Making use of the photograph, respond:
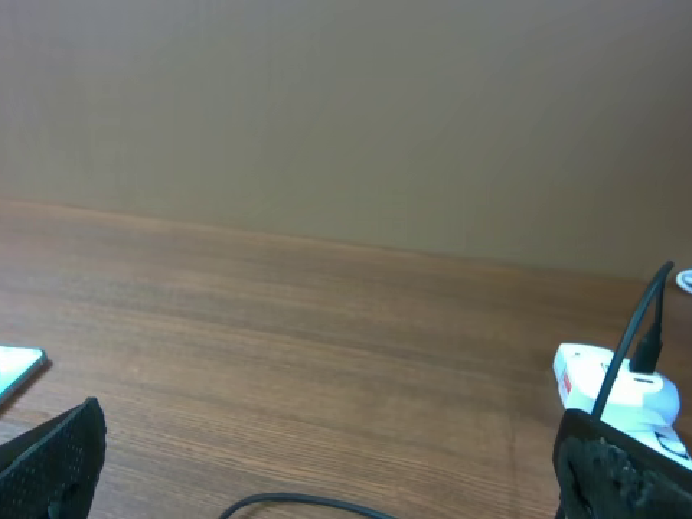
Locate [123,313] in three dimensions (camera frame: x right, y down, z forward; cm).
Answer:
(-21.8, 5.3, 44.9)

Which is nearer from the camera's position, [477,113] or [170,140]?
[477,113]

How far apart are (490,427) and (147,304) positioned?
33.8 centimetres

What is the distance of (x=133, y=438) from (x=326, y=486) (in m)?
0.137

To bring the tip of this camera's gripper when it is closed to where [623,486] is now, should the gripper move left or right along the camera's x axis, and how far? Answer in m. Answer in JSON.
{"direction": "right", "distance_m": 0.047}

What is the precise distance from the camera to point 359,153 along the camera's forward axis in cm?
58.7

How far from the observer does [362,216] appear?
0.624 m

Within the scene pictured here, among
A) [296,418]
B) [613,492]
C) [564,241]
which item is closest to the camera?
[613,492]

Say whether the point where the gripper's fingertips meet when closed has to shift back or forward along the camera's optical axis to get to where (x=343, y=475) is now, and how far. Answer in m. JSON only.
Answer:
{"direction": "forward", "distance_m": 0.209}

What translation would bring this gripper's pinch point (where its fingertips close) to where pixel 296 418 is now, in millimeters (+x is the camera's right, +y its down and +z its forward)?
(-34, 83, 250)

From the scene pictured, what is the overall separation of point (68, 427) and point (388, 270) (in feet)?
1.650

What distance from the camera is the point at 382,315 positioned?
1.587 feet

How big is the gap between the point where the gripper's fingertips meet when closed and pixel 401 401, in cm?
29.1

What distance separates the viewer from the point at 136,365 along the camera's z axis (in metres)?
0.383

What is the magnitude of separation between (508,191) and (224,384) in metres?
0.405

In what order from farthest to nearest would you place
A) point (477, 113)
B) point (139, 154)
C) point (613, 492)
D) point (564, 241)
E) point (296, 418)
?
point (139, 154), point (564, 241), point (477, 113), point (296, 418), point (613, 492)

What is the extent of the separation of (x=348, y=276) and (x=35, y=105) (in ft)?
1.637

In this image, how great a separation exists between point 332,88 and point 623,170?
0.352m

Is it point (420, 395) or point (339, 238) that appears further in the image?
point (339, 238)

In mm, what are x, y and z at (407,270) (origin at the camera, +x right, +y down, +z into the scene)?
(75, 13, 576)

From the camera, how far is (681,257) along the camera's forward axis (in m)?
0.578

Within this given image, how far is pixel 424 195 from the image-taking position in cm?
59.8

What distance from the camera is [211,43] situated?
1.829 feet

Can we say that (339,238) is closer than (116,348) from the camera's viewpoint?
No

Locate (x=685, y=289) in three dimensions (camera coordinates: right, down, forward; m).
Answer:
(0.413, 0.036, 0.578)

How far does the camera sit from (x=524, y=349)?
17.60 inches

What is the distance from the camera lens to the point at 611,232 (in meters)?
0.580
